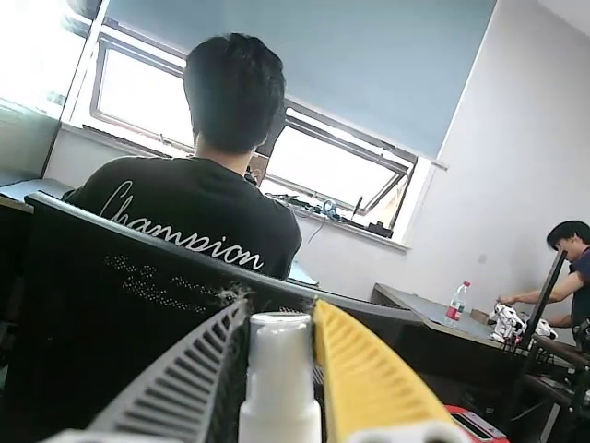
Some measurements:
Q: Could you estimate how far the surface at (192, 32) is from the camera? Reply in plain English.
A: I'd say 1.73m.
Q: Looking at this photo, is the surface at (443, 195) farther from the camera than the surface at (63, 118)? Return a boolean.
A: True
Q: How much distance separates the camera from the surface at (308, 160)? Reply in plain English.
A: The surface at (308, 160) sits about 2.06m away.
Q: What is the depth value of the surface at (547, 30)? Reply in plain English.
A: It's roughly 2.15m from the lens.
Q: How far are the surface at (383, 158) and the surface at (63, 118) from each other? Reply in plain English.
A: Just about 1.46m.
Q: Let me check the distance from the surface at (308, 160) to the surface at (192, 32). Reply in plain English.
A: roughly 0.76m
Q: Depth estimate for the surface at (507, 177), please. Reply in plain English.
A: Estimated at 2.24m.
